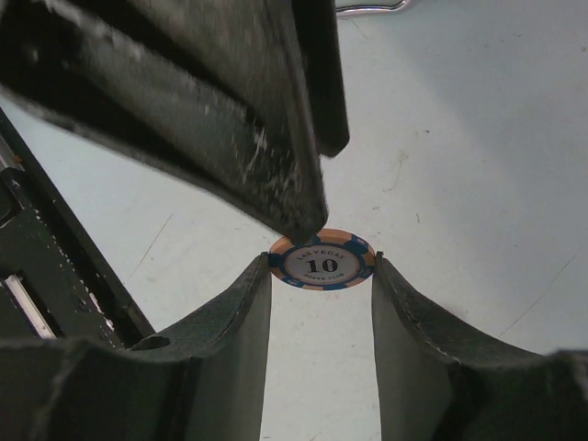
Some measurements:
The distance between the lens and the spot at (235,335) is 3 inches.
When the spot at (103,333) and the spot at (344,138) are compared by distance to the camera, the closer is the spot at (344,138).
From the viewpoint of this photo, the spot at (408,263) is 13 inches away.
The camera is separated from the spot at (58,155) by 15 inches.
As the crow flies, the spot at (145,326) to the spot at (401,61) is 13 inches.
